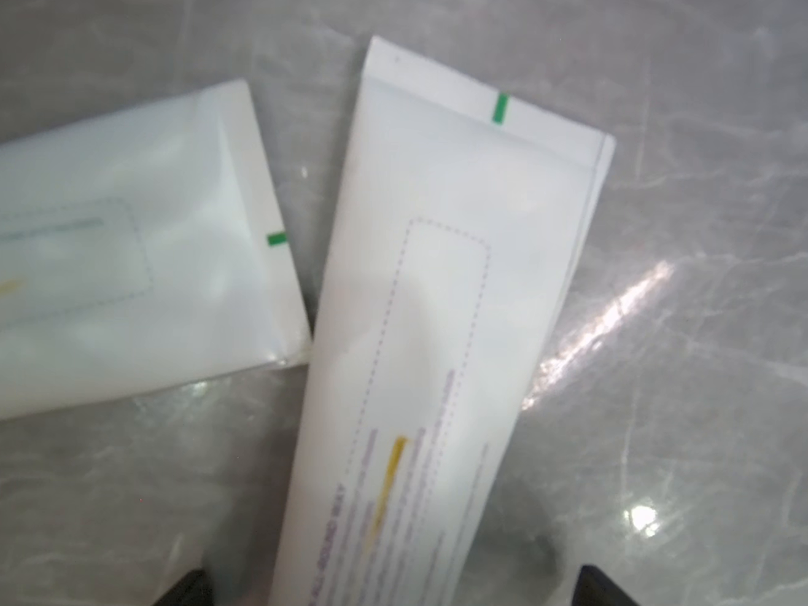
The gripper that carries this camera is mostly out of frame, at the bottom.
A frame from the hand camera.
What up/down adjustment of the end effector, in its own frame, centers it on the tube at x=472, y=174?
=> 3.2 inches up
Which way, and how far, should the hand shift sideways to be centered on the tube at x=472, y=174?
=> 0.5 inches right
